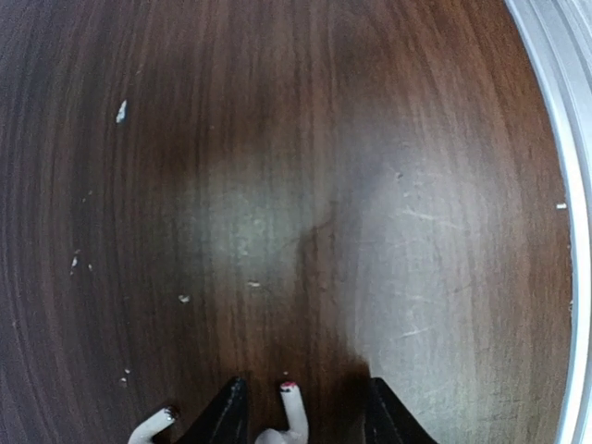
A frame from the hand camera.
How far off is the spot at 450,26 from whoever took this picture, in inches?
4.2 in.
From the camera, how far is the spot at 478,73, in inches?
4.1 in.
What's the depth of the spot at 487,366 in this frame, in inches?
3.8 in.
Depth reading at the spot at 255,103, in inches?
4.1 in.
How far away from the viewer does the spot at 162,161 sit, in inches?
4.0 in.
Along the viewing direction, how far away is the spot at 480,344, in inches?
3.8 in.
Distance of the spot at 288,426 from the lens, in inches?
3.7 in.
